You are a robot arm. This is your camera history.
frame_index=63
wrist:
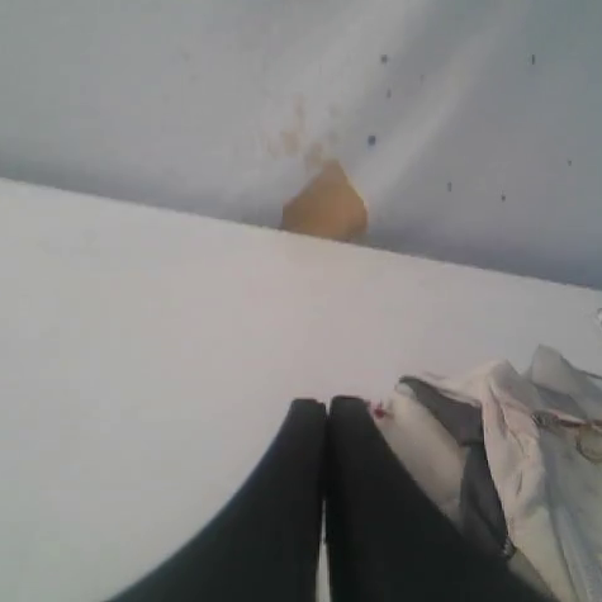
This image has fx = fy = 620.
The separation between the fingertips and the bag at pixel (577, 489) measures 334mm.
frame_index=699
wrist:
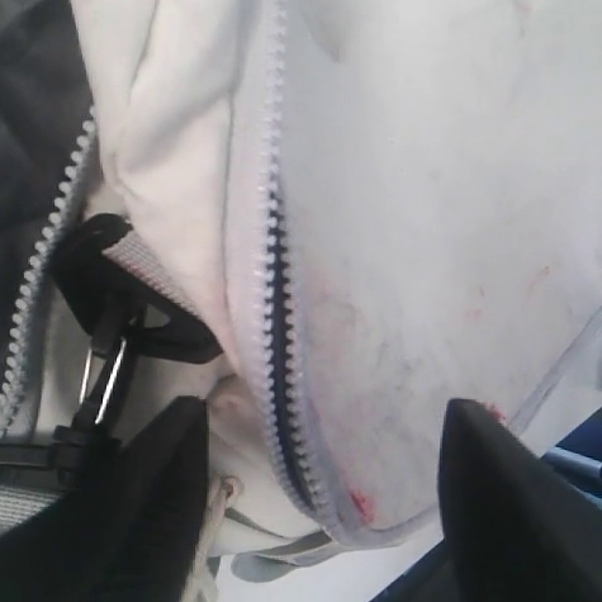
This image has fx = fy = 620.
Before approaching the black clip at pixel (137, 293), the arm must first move 42mm left and 19mm up.
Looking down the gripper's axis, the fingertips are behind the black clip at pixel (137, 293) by 25mm.
